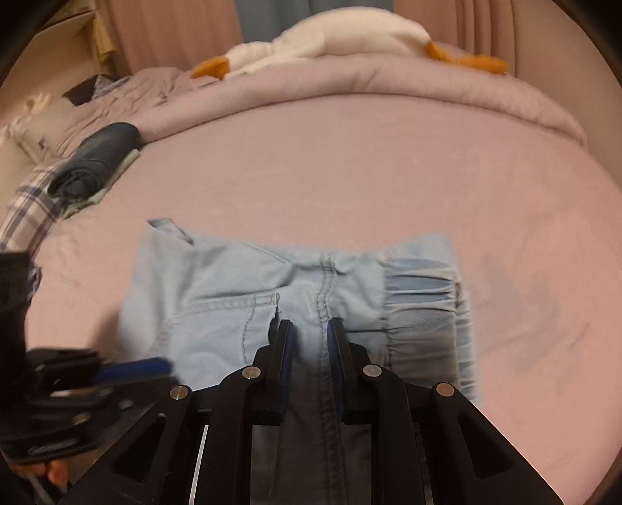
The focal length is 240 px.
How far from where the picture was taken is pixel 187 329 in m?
0.132

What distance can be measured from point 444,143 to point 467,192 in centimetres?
10.0

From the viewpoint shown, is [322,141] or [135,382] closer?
[135,382]

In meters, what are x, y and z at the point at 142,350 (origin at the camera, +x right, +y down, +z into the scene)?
(-0.120, 0.060, 0.133)

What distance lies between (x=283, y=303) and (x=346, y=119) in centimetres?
29.2

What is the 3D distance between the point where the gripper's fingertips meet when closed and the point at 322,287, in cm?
2.7

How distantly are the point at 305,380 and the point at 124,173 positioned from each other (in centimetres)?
56.3

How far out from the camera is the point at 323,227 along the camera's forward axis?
178 millimetres

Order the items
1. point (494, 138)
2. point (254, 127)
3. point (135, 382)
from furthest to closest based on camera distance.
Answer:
1. point (254, 127)
2. point (494, 138)
3. point (135, 382)

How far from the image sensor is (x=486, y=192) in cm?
17.2

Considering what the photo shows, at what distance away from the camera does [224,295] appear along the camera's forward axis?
0.464ft

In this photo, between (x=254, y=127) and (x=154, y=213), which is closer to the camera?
(x=154, y=213)

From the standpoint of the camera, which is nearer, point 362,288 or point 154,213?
point 362,288

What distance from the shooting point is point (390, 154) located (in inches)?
8.87

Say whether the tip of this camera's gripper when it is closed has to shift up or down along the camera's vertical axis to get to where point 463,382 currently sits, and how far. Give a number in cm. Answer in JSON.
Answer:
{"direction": "down", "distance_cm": 2.3}

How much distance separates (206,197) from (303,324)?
0.188 meters

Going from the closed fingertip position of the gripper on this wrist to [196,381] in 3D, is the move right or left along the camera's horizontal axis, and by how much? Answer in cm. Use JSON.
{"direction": "left", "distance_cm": 6.6}

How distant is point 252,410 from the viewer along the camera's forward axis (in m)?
0.062

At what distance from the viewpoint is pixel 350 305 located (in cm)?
12.7

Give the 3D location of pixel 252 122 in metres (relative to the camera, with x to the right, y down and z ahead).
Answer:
(-0.101, -0.247, 0.351)

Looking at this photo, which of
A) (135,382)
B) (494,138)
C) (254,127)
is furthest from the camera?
(254,127)

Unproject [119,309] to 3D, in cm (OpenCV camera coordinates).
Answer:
(-17.4, 3.9, 16.5)

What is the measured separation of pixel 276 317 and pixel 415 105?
0.402 meters

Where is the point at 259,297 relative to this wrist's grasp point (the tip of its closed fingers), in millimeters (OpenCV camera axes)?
(-31, -18, 7)

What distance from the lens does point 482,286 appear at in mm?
125

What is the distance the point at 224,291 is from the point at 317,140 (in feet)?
0.721

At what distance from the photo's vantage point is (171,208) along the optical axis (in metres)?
0.239
